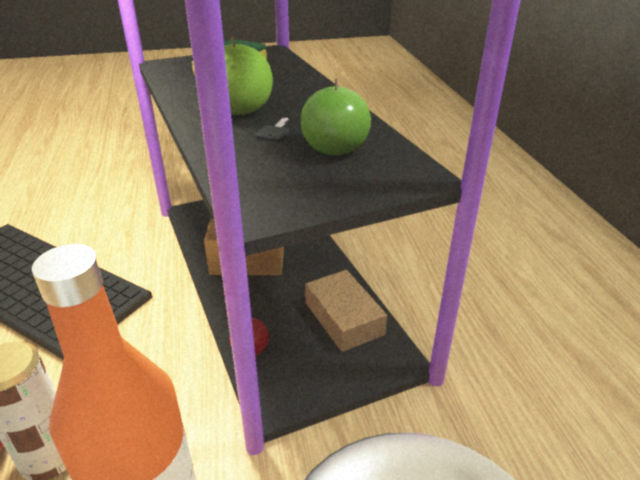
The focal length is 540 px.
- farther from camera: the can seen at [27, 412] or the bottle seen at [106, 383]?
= can
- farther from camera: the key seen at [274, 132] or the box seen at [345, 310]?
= box
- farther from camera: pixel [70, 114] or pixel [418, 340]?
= pixel [70, 114]
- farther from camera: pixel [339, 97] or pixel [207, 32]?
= pixel [339, 97]
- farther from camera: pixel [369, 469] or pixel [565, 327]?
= pixel [565, 327]
